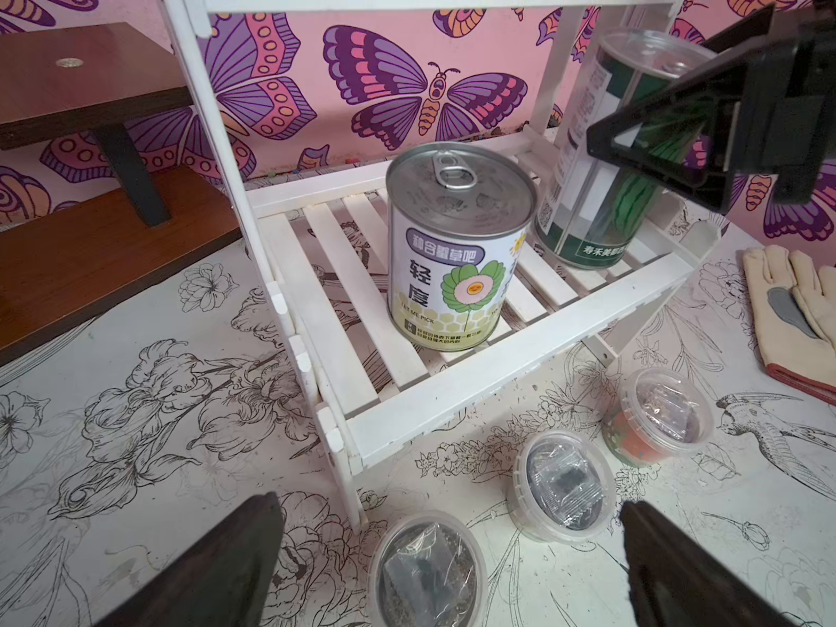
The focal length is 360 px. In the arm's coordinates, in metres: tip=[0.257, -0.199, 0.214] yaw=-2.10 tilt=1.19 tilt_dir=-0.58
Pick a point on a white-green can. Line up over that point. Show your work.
White-green can: at (456, 249)
Going straight down, the gripper lands at: (418, 587)
Gap right in the image: about 0.003 m
Gap up in the image: about 0.098 m
Image right, in the arm's axes = (cos(yaw), sin(yaw)) = (cos(-2.10), sin(-2.10)) = (-0.505, -0.863)
Image up, in the arm's axes = (-sin(yaw), cos(yaw)) = (0.863, -0.505)
Move = gap right * image right + gap up * image up = 0.003 * (-0.505, -0.863) + 0.098 * (0.863, -0.505) = (0.083, -0.052) m
Goal = tip + move = (0.257, -0.199) + (0.083, -0.052) = (0.340, -0.251) m
Distance to move = sqrt(0.083^2 + (-0.052)^2) = 0.098 m
Lined up already (within 0.02 m)? 0.098 >= 0.02, so no
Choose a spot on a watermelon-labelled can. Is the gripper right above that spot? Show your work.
Watermelon-labelled can: at (592, 210)
Going straight down, the gripper lands at: (418, 587)
Gap right in the image: about 0.096 m
Gap up in the image: about 0.177 m
Image right, in the arm's axes = (cos(yaw), sin(yaw)) = (cos(-2.10), sin(-2.10)) = (-0.505, -0.863)
Image up, in the arm's axes = (-sin(yaw), cos(yaw)) = (0.863, -0.505)
Move = gap right * image right + gap up * image up = 0.096 * (-0.505, -0.863) + 0.177 * (0.863, -0.505) = (0.104, -0.172) m
Goal = tip + move = (0.257, -0.199) + (0.104, -0.172) = (0.361, -0.371) m
Distance to move = sqrt(0.104^2 + (-0.172)^2) = 0.201 m
Lined up (within 0.02 m)? 0.201 >= 0.02, so no
